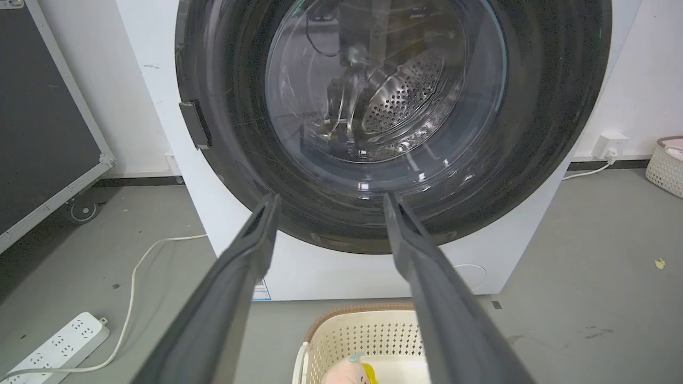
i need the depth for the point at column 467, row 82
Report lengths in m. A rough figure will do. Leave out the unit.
0.36
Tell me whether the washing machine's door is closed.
Yes, the round door is shut.
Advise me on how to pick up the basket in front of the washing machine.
Grip its rim and keep it level.
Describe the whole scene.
A white front-loading washing machine with a dark round door stands on a grey floor, with the two dark gripper fingers reaching toward it. A cream woven-style basket holding a few items sits in front of it, and a white power strip with a cable lies on the floor to the left. Part of a dark panel in a metal frame on wheels is at the left, and another light basket is at the far right.
